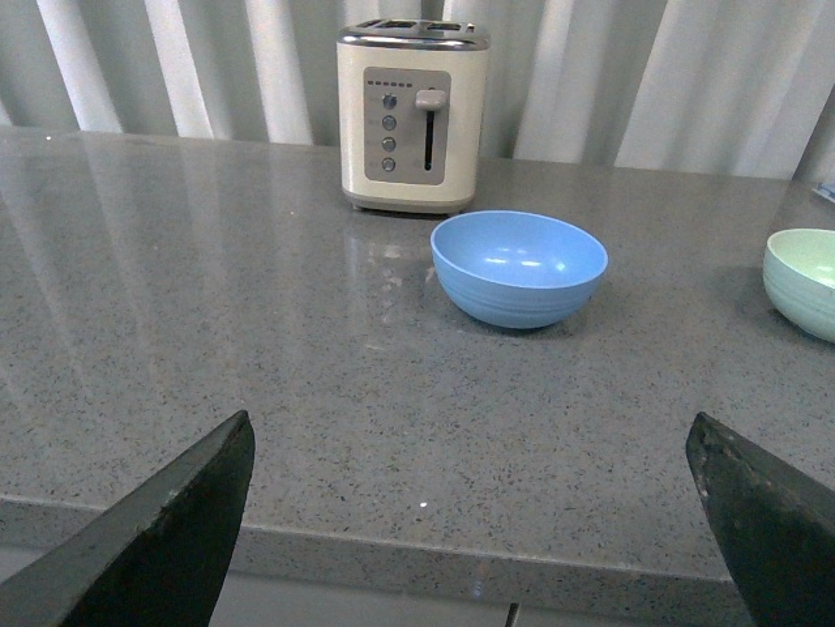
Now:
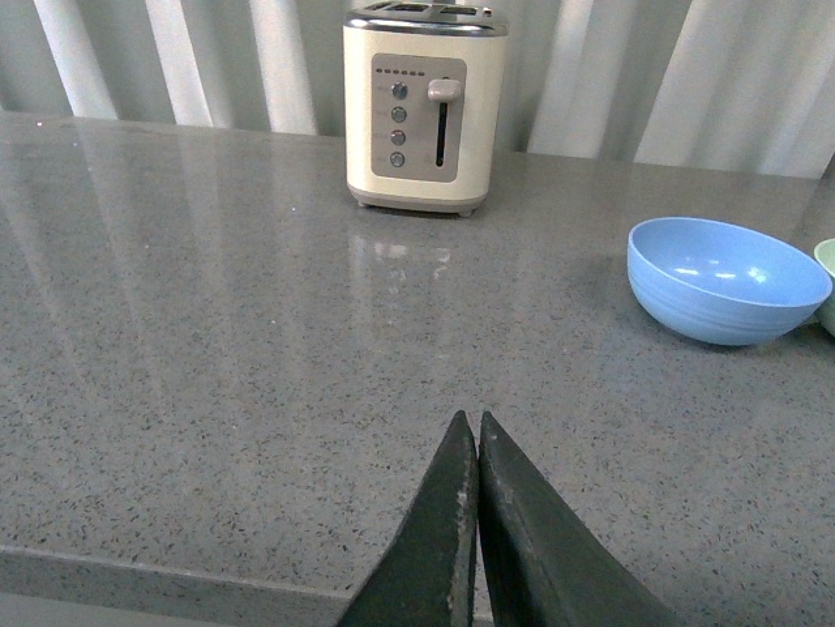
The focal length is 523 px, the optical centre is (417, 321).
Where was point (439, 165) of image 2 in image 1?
[427, 169]
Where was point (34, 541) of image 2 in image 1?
[69, 495]
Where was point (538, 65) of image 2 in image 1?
[521, 76]
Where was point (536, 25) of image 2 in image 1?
[519, 39]
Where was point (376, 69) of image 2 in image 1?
[367, 82]
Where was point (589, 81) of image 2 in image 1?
[570, 90]
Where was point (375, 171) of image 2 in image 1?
[368, 176]
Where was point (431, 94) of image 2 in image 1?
[418, 104]
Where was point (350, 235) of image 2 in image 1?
[345, 235]
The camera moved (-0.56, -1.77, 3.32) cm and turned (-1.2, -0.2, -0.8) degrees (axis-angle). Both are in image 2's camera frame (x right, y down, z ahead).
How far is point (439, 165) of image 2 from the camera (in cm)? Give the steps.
In image 1: (427, 169)
Lens distortion: small
Without the rotation = (427, 169) rotated by (1.2, 0.2, 0.8) degrees = (431, 157)
Parallax in x = 431 - 439 = -8 px, too small to triangulate
Depth ≈ 49.6 cm
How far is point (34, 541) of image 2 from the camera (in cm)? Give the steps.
In image 1: (69, 495)
Lens distortion: small
Without the rotation = (69, 495) rotated by (1.2, 0.2, 0.8) degrees = (72, 478)
Parallax in y = 478 - 541 = -63 px
Pixels from centre = 478 - 321 = 157 px
Depth = (focal length * move down - pixels from centre * move ahead) / parallax = (523 * (-1.77) - 157 * 3.32) / (-63) = (-925.71 - 521.24) / (-63) = -1446.95 / (-63) = 23.0 cm
